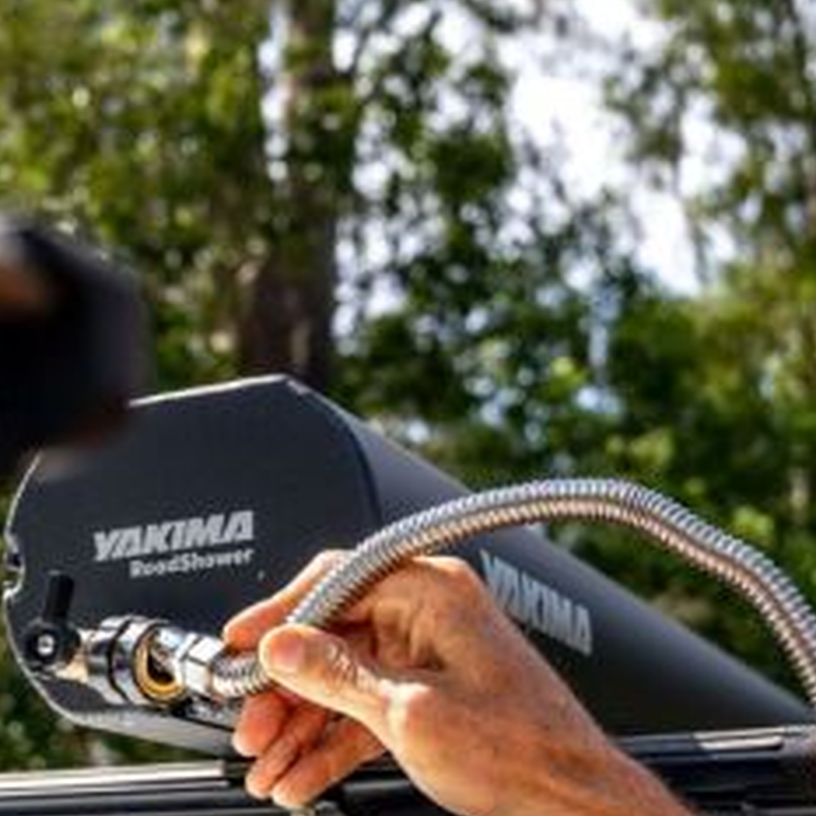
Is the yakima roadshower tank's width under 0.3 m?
Yes
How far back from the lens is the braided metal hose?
1.50 m
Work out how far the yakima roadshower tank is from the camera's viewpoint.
1.79 m
